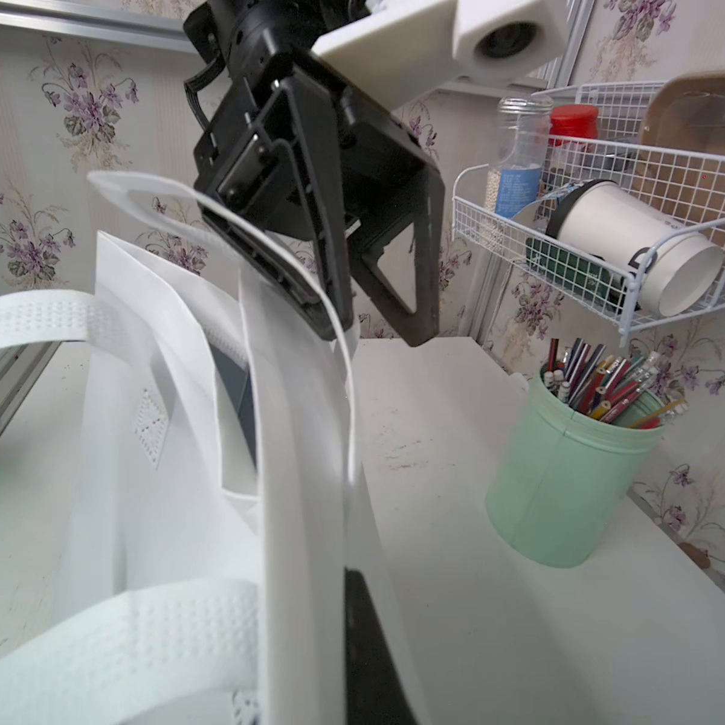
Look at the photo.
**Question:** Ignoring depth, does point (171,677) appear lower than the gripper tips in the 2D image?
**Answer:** Yes.

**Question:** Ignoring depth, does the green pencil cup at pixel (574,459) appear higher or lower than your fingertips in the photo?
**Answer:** Higher.

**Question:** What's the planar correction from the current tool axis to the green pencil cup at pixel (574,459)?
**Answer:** 20.2 centimeters right, 13.1 centimeters down.

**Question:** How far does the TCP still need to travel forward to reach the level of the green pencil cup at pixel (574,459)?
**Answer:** 20.6 centimeters.

